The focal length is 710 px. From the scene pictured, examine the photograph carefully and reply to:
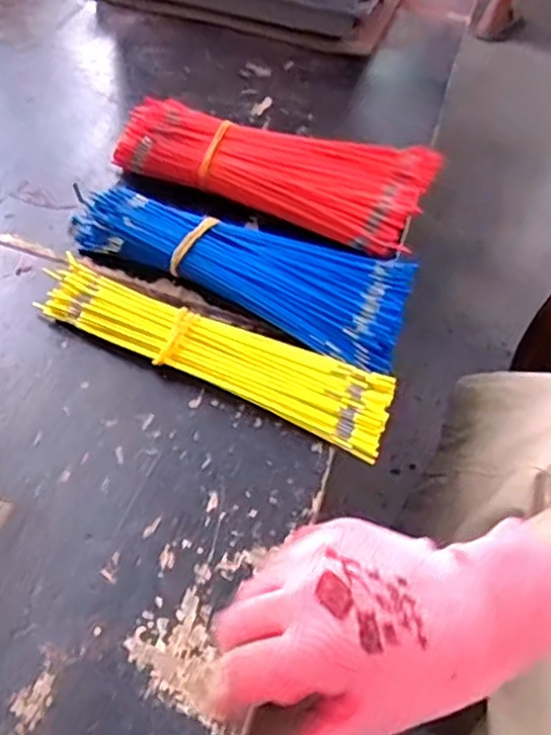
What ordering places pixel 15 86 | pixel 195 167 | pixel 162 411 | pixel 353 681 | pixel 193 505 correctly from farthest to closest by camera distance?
pixel 15 86 → pixel 195 167 → pixel 162 411 → pixel 193 505 → pixel 353 681

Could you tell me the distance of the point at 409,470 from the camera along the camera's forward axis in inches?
43.12

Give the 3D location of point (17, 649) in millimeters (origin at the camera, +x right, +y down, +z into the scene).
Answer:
(-123, 134, 330)

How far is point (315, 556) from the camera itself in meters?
0.290

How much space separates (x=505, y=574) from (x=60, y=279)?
332 mm

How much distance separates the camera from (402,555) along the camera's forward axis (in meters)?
0.300

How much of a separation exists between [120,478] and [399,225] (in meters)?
0.283

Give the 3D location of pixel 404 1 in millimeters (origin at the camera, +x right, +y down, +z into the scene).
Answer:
(159, -459, 891)

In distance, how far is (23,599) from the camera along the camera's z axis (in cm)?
34.6

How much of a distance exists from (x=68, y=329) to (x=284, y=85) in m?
0.392

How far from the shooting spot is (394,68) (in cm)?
78.9

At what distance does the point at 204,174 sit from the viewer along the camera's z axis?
559 millimetres

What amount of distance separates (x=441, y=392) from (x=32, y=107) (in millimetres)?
777

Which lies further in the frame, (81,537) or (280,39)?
(280,39)

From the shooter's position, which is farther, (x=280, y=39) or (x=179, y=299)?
(x=280, y=39)

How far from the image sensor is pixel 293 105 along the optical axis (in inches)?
27.61

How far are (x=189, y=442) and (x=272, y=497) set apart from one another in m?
0.061

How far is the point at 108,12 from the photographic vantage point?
31.71 inches

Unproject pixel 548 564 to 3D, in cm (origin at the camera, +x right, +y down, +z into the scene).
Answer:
(10.9, 8.0, 29.9)

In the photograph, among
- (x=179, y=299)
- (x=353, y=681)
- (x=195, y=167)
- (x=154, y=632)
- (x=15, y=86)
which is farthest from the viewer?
(x=15, y=86)

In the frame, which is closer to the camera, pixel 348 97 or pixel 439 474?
pixel 439 474

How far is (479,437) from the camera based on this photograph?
57.5cm

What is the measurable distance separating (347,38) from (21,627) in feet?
2.247
